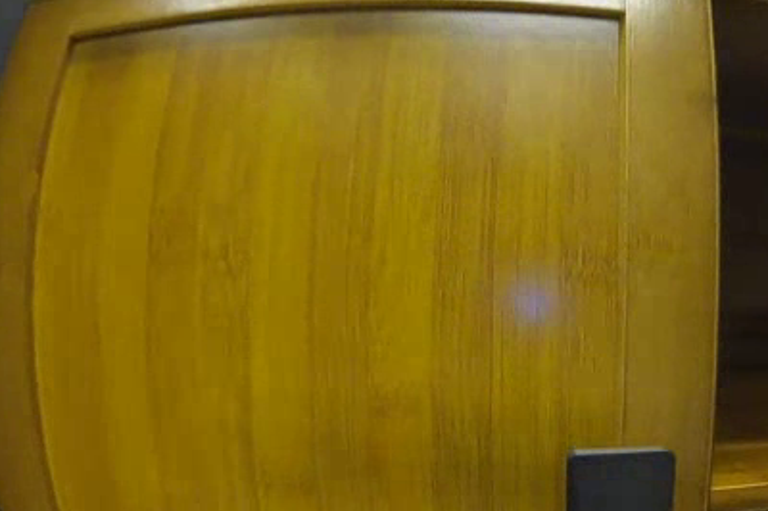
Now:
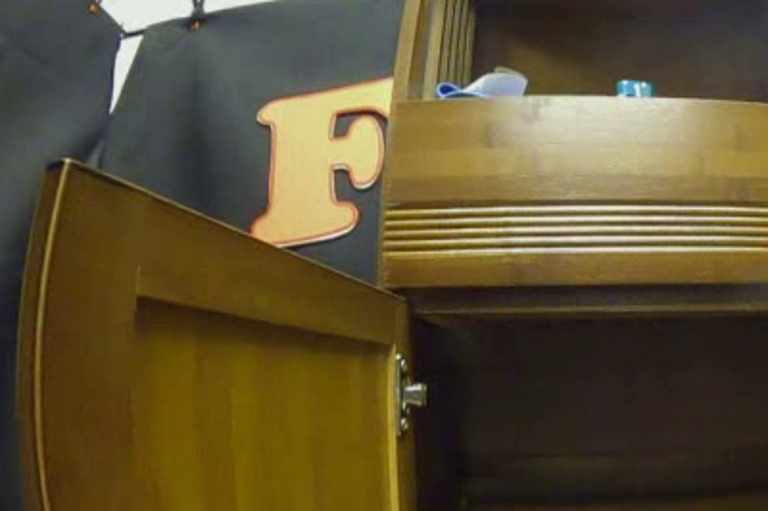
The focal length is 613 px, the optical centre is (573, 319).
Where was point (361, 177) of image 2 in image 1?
hidden
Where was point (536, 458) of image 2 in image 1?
hidden
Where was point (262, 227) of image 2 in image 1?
hidden
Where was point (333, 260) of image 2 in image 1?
hidden
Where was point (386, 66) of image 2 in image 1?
out of view
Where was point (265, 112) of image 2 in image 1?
out of view
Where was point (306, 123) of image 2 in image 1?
out of view
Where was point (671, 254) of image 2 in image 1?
out of view
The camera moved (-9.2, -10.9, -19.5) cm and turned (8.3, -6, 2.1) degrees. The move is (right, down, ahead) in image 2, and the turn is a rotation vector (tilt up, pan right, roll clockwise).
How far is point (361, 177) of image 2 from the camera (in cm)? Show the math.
Same point in image 1: hidden, so can't triangulate
Estimated depth ≈ 94.5 cm
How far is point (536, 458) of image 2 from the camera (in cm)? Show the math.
Same point in image 1: hidden, so can't triangulate
Estimated depth ≈ 72.9 cm
